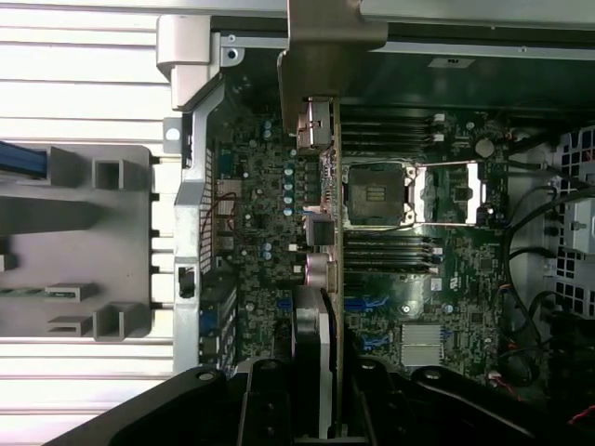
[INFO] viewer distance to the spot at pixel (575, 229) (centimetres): 30.9
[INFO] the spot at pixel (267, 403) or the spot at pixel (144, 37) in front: spot at pixel (267, 403)
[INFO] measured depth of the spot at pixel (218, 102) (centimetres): 24.3
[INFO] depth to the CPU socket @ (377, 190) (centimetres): 37.9
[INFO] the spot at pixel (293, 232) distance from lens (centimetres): 38.0
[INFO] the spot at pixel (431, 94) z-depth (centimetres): 33.9
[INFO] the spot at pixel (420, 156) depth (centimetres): 37.9
